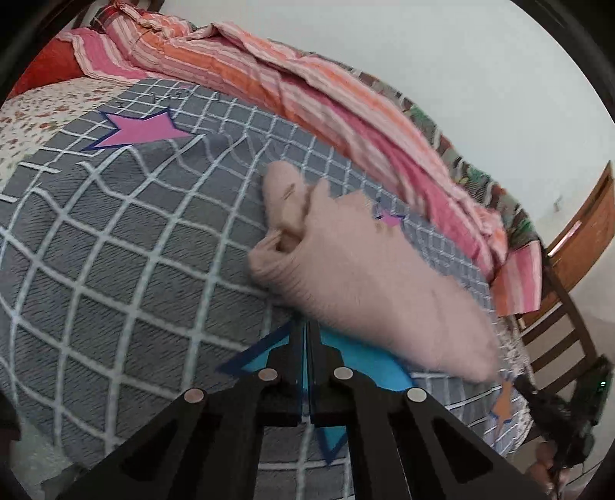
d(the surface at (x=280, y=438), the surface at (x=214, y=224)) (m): 0.161
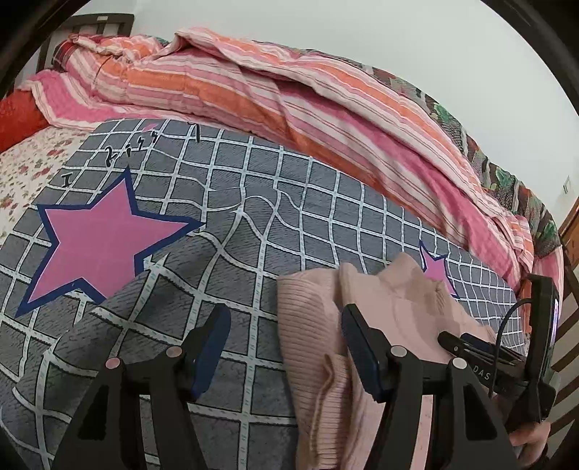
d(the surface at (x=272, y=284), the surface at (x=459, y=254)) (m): 0.391
